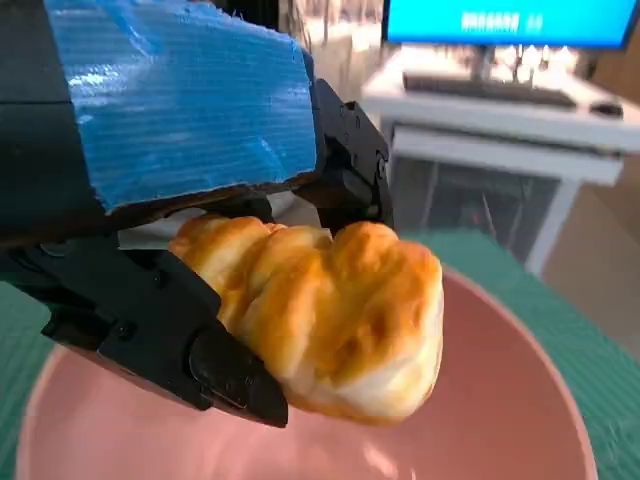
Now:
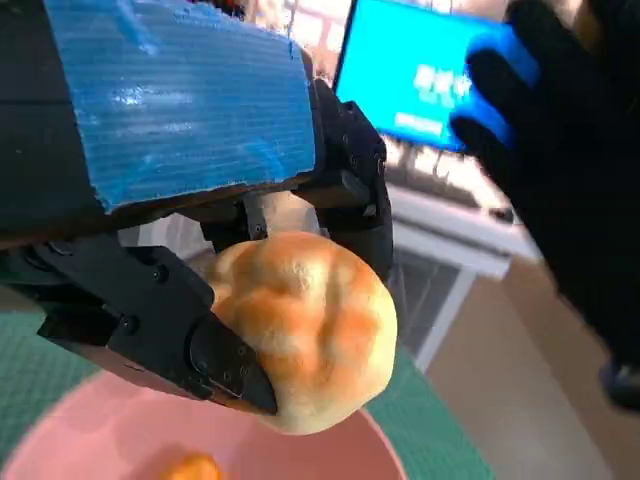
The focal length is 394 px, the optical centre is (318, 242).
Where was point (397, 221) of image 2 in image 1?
[475, 136]
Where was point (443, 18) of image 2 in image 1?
out of view
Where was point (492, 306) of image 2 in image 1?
[597, 231]
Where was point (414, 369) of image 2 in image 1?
[524, 271]
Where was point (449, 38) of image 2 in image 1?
out of view
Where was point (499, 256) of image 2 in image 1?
[608, 158]
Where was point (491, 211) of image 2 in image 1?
[592, 107]
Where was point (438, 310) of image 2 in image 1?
[534, 236]
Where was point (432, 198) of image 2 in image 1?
[516, 104]
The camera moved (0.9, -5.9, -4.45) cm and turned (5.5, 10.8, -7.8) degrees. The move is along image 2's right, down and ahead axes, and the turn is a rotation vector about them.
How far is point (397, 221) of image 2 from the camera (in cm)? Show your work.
Same point in image 1: (475, 136)
Lens distortion: small
Corrected for the turn = (475, 136) rotated by (-5.5, -10.8, 7.8) degrees = (402, 196)
Parallax in y = 196 - 221 = -25 px
Pixels from centre = 196 - 242 = -46 px
Depth = (focal length * move down - pixels from centre * move ahead) / parallax = (394 * (-5.9) - (-46) * (-4.45)) / (-25) = (-2324.6 - 204.7) / (-25) = -2529.3 / (-25) = 101.2 cm
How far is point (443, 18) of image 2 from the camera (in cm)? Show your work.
Same point in image 1: out of view, so can't triangulate
Depth by eye ~ 98.6 cm
